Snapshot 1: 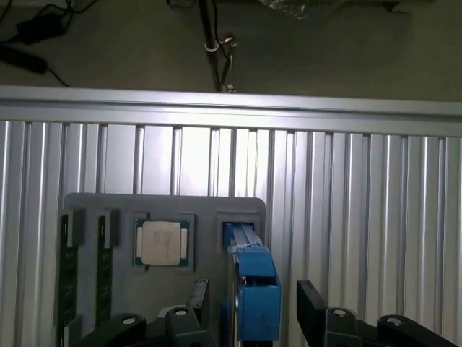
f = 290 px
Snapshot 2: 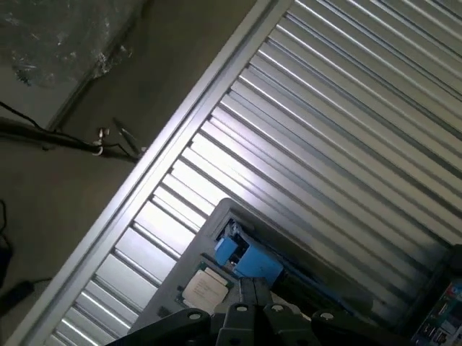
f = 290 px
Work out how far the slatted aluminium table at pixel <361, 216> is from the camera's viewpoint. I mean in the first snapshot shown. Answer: 295 millimeters.
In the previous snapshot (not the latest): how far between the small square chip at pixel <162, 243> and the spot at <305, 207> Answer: 148 millimeters.
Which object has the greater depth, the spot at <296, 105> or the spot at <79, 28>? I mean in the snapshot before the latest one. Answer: The spot at <79, 28>.
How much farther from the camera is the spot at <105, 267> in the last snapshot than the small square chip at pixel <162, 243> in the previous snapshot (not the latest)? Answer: 68 millimeters.
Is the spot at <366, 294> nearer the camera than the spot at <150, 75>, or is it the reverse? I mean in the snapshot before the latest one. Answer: The spot at <366, 294>.
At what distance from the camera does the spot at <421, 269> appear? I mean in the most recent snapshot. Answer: 333 millimeters.
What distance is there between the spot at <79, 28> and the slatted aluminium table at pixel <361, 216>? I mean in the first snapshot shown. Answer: 1304 millimeters.
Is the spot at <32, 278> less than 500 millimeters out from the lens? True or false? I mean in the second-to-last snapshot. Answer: True.
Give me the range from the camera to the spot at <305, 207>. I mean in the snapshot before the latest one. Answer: 295 millimeters.
